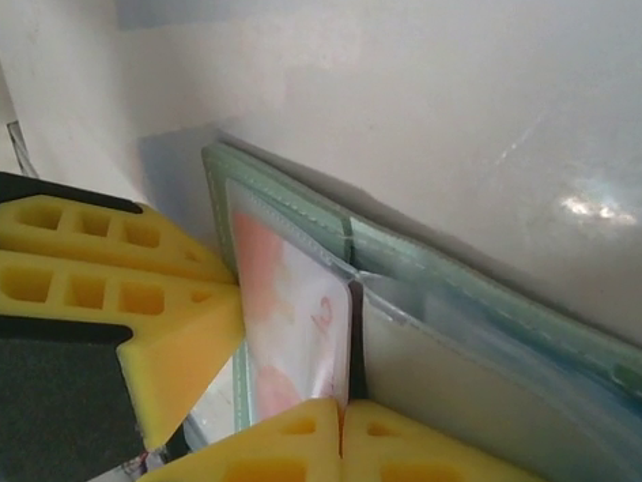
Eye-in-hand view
Please verify whether the lens is less than 3 inches from the spot at pixel x=33, y=189. (Y/N)
N
How far back from the lens is the spot at pixel x=440, y=117? [inches] Tell me briefly.
Roughly 2.7 inches from the viewpoint.
distance from camera to the spot at pixel x=159, y=315? [inches] Tell me briefly.
Around 4.7 inches.
Determine whether the spot at pixel x=452, y=330 is located at a distance greater than 1.5 inches from the camera. (Y/N)
Y
nearer the camera? the spot at pixel x=68, y=74 or the spot at pixel x=612, y=384
Tell me briefly.
It looks like the spot at pixel x=612, y=384 is nearer.
Depth of the spot at pixel x=381, y=469 from the viewer? [inches] Tell me briefly.
The spot at pixel x=381, y=469 sits about 2.7 inches away.
What's the straight distance from the spot at pixel x=440, y=117 over to the spot at pixel x=452, y=330? [inches] Tell me briefly.
Estimated: 1.1 inches.
